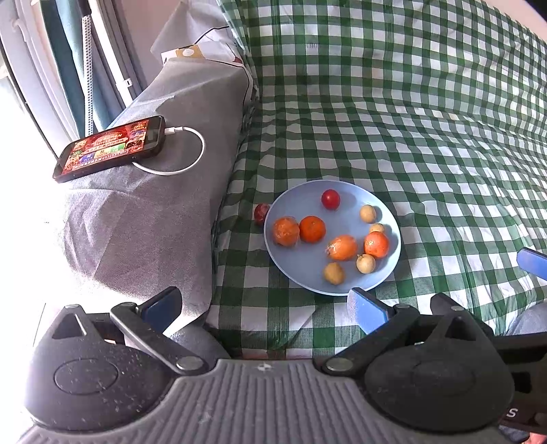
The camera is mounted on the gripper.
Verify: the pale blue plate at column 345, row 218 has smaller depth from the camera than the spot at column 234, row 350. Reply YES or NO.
NO
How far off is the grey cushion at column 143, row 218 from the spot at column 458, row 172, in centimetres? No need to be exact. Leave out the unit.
59
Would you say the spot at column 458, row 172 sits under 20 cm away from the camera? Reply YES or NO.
NO
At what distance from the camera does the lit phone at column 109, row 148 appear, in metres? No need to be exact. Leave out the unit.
0.26
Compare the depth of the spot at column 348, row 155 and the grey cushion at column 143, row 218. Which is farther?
spot at column 348, row 155
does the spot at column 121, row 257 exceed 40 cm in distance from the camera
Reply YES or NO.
NO
